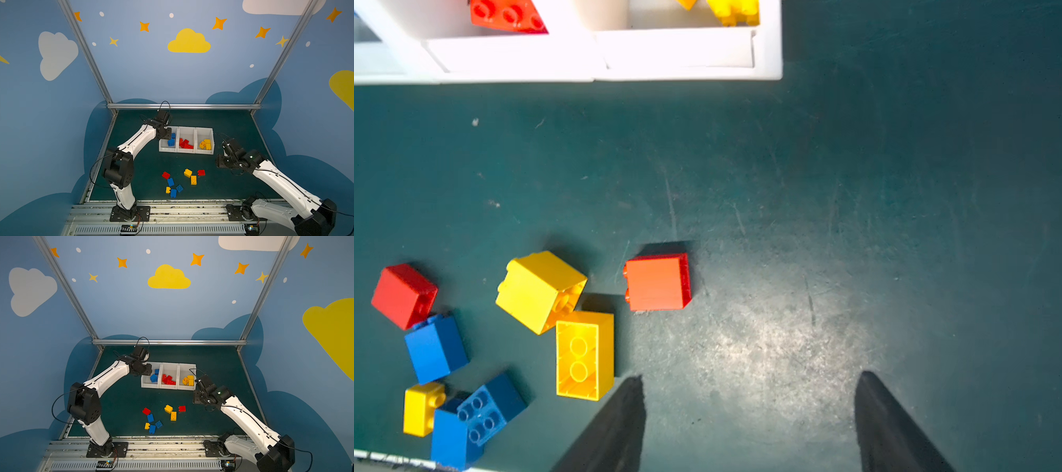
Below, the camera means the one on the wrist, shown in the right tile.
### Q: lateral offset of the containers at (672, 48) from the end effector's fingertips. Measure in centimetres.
left 3.6 cm

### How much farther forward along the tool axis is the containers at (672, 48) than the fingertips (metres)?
0.152 m

